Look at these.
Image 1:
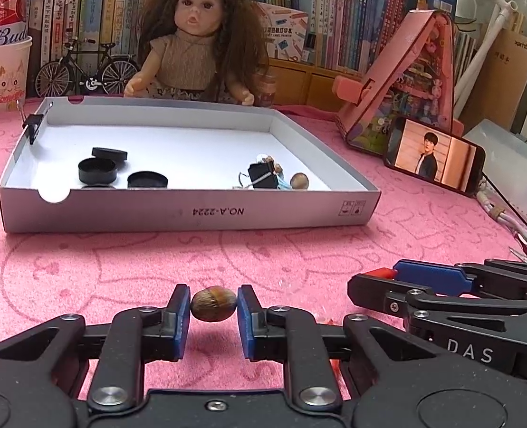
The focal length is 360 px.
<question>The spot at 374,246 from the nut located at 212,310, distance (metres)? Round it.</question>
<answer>Straight line: 0.19 meters.</answer>
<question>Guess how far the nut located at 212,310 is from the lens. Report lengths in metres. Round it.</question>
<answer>It's 0.15 meters away.</answer>
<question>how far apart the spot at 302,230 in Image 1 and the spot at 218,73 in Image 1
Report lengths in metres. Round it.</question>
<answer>Roughly 0.29 meters.</answer>
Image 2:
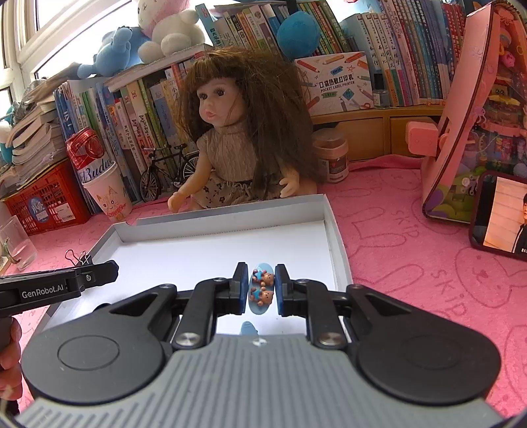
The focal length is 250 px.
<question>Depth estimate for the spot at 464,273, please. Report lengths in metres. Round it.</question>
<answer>That's 0.16 meters.</answer>
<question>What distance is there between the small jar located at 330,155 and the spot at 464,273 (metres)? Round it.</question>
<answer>They're about 0.23 meters apart.</answer>
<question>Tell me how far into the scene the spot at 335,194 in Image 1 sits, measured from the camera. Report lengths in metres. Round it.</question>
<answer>I'd say 0.28 meters.</answer>
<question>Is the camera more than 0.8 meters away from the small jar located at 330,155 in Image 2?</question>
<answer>Nope</answer>
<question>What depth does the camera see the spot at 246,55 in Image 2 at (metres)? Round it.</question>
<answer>It's roughly 0.25 meters from the lens.</answer>
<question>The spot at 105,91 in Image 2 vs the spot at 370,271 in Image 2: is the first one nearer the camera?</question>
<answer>Nope</answer>
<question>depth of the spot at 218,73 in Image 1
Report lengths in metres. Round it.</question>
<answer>About 0.47 meters from the camera.</answer>
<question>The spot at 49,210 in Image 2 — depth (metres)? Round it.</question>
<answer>It's about 0.45 meters away.</answer>
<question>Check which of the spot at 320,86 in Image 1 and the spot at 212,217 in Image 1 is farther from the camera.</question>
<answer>The spot at 320,86 in Image 1, by depth.</answer>
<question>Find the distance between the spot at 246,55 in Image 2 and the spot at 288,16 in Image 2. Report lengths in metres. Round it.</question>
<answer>It comes to 0.18 meters.</answer>
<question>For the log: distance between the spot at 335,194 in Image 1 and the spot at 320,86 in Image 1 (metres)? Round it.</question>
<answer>The distance is about 0.43 meters.</answer>
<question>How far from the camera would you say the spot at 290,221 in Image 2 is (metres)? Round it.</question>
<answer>Approximately 0.28 meters.</answer>
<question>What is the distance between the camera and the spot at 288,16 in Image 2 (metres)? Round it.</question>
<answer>Roughly 0.33 meters from the viewpoint.</answer>
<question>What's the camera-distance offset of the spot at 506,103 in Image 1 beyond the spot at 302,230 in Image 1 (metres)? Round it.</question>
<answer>By about 0.38 meters.</answer>
